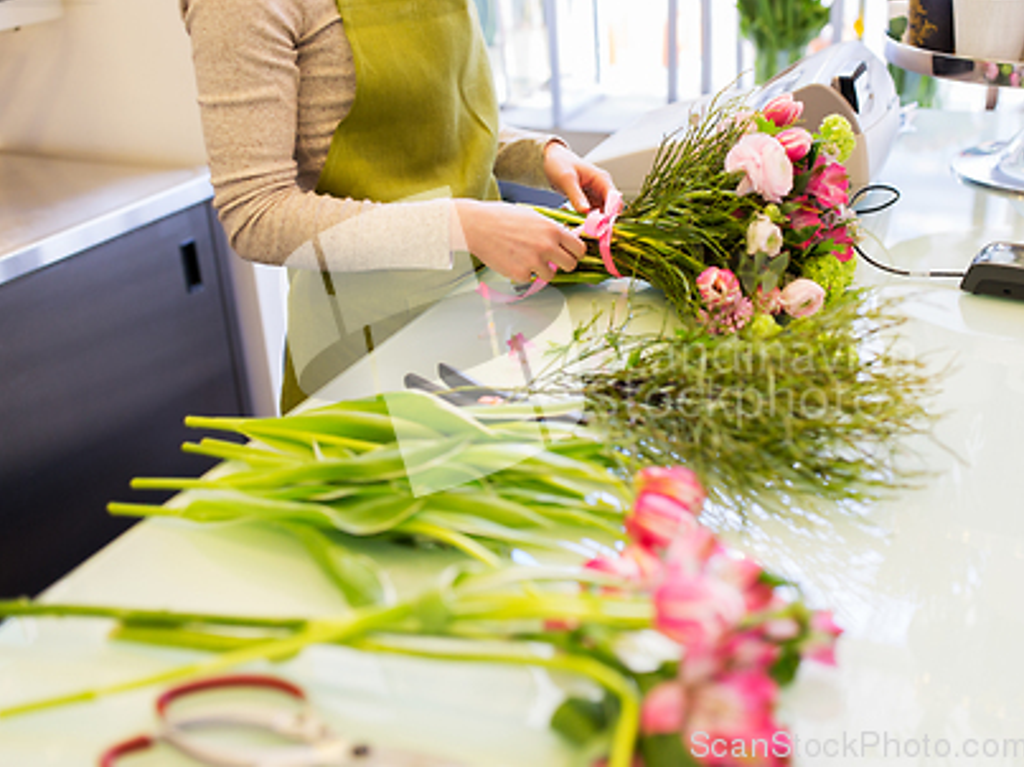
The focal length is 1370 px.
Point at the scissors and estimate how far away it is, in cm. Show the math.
Position in the image: (257, 717)
Edge pixels: (110, 747), (458, 765)
Span in the image = sqrt((458 - 110)^2 + (765 - 747)^2) = 348 px
Physical span: about 23.8 cm
Depth = focal length * physical span / span in the image = 1370 * 23.8 / 348 = 93.7 cm
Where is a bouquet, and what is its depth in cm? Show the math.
Position in the image: (738, 219)
Edge pixels: (555, 280), (847, 181)
Span in the image = sqrt((847 - 555)^2 + (280 - 181)^2) = 308 px
Physical span: about 33.2 cm
Depth = focal length * physical span / span in the image = 1370 * 33.2 / 308 = 147.7 cm
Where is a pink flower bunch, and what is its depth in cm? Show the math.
Position in the image: (712, 626)
Edge pixels: (654, 468), (761, 763)
Span in the image = sqrt((761 - 654)^2 + (763 - 468)^2) = 314 px
Physical span: about 20.2 cm
Depth = focal length * physical span / span in the image = 1370 * 20.2 / 314 = 88.1 cm
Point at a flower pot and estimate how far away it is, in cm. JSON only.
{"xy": [994, 24], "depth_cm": 187.9}
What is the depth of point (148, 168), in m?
2.437
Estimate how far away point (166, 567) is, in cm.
112.3
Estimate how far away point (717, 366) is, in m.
1.163
